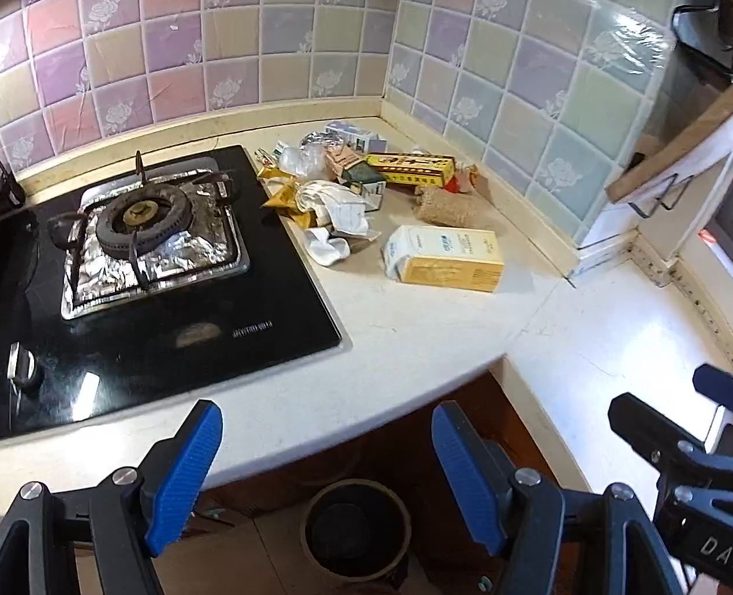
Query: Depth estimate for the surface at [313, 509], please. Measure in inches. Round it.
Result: Roughly 29 in from the viewpoint.
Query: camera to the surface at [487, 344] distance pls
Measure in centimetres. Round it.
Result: Looks like 38 cm.
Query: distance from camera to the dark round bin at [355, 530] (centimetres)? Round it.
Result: About 83 cm.
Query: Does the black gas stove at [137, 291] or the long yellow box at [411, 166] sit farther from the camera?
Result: The long yellow box is the more distant one.
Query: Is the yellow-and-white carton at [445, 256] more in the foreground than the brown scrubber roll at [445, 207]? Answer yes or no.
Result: yes
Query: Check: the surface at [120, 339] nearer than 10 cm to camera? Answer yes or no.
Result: no
